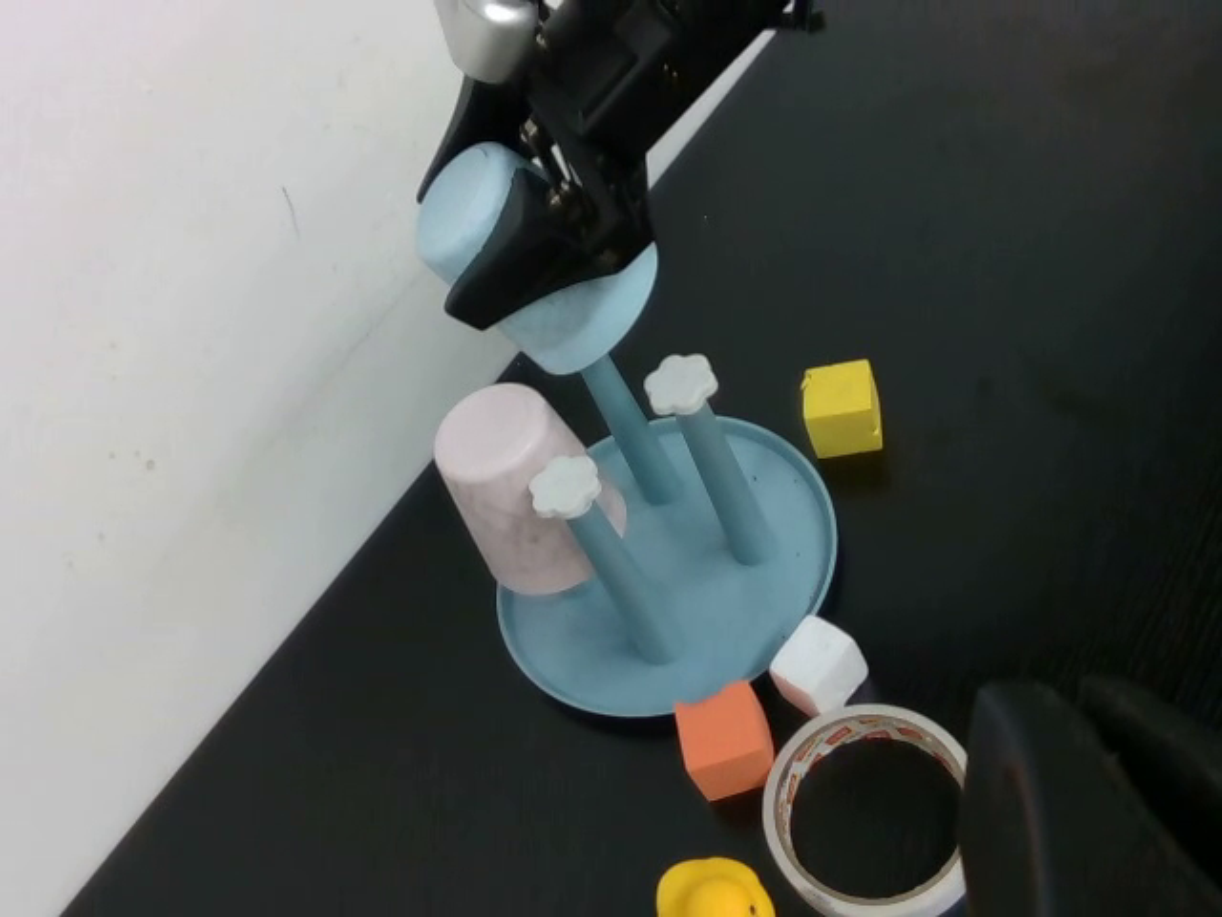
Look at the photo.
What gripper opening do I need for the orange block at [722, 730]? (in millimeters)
41 mm
